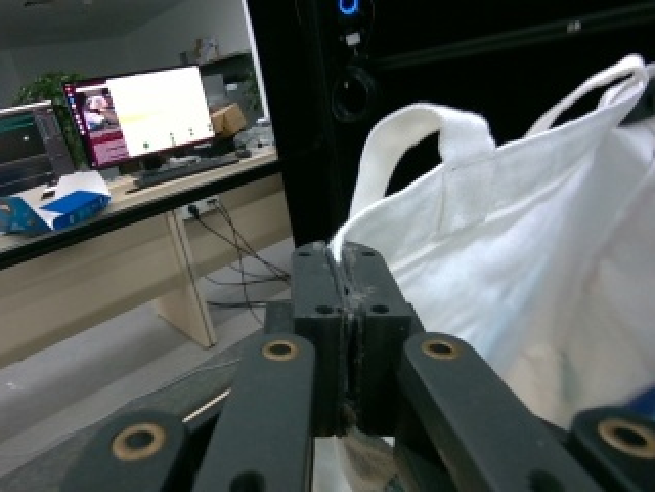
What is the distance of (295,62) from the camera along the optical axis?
55.85 inches

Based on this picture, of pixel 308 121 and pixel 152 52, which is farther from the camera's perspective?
pixel 152 52

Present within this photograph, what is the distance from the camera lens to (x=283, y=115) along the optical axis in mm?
1449

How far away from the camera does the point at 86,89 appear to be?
67.17 inches

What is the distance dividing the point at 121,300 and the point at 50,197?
1.407ft

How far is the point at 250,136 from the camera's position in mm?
2155

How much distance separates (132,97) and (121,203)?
2.180ft

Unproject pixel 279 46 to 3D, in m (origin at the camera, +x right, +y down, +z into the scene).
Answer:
(-0.151, -0.619, 1.369)

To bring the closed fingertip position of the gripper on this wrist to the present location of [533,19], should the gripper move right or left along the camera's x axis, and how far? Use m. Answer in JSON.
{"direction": "right", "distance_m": 0.482}

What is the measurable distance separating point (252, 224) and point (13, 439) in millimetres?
1174

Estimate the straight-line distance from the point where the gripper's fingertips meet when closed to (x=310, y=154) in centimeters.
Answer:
149.8

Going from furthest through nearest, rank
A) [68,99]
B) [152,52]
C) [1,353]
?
[152,52]
[68,99]
[1,353]

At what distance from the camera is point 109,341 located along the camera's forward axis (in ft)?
6.691

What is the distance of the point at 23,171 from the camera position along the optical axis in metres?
1.722

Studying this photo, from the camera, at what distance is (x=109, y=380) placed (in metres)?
1.753

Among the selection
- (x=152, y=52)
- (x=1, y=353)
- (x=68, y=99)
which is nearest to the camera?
(x=1, y=353)

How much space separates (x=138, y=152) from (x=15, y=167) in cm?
47.8

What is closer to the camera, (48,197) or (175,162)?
(48,197)

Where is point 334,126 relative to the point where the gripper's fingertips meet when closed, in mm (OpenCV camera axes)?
(19, -394, 1326)

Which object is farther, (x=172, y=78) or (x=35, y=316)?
(x=172, y=78)

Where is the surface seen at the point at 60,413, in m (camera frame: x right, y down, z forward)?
(-1.004, 0.628, 1.593)

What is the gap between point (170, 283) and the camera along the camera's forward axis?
169.3 cm

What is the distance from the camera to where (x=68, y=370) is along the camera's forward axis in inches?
73.03

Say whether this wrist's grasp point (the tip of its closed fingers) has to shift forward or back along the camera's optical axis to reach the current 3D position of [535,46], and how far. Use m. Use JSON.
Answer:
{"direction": "forward", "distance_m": 0.967}

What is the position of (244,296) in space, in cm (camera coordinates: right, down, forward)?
(-42.2, 25.3, 222.7)

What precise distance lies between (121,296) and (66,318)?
0.641ft

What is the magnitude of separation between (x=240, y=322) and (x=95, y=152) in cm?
97.1
